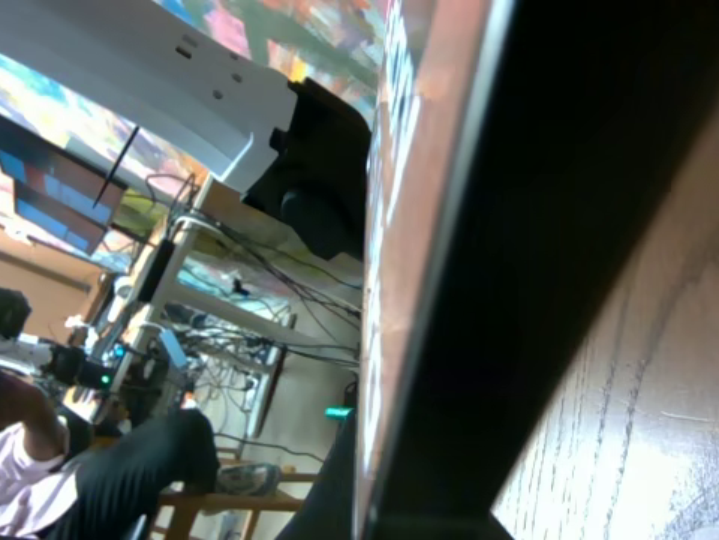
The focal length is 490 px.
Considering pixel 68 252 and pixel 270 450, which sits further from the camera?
pixel 68 252

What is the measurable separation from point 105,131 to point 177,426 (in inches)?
41.09

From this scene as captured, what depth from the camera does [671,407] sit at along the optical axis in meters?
0.212

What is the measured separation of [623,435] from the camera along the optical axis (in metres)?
0.225

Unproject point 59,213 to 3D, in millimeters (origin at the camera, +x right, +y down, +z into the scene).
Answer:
(-1277, -239, 2108)

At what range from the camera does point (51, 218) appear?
2.201 metres

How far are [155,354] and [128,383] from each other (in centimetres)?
9.9

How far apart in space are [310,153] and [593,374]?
20.4cm

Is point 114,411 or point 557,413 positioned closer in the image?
point 557,413

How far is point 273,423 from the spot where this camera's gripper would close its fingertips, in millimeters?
2447

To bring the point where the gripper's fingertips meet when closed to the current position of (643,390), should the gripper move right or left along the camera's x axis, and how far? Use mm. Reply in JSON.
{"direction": "right", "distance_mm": 132}

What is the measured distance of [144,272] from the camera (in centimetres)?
147.0

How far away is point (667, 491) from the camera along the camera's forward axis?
7.89 inches

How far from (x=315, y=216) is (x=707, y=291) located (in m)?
0.215

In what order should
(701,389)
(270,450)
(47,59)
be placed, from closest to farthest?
1. (701,389)
2. (47,59)
3. (270,450)

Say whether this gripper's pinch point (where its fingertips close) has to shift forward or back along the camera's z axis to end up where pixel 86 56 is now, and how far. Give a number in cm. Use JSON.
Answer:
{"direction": "forward", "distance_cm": 14.8}

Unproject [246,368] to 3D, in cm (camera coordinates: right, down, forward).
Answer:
(-59.2, 51.7, 258.9)

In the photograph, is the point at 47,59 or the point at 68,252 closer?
the point at 47,59

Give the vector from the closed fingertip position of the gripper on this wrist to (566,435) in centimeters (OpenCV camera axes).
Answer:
(10.5, 5.2, 15.3)

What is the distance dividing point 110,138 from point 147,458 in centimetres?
107.5

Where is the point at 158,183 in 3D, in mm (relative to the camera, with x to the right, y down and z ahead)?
(-732, -314, 1797)

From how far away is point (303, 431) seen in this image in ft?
6.981

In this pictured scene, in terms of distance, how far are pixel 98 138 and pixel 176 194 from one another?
11.76 inches

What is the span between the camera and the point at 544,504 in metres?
0.243

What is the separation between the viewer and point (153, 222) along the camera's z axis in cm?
204.6

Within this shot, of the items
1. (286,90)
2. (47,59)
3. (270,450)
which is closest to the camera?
(47,59)

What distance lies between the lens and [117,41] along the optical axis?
247 mm
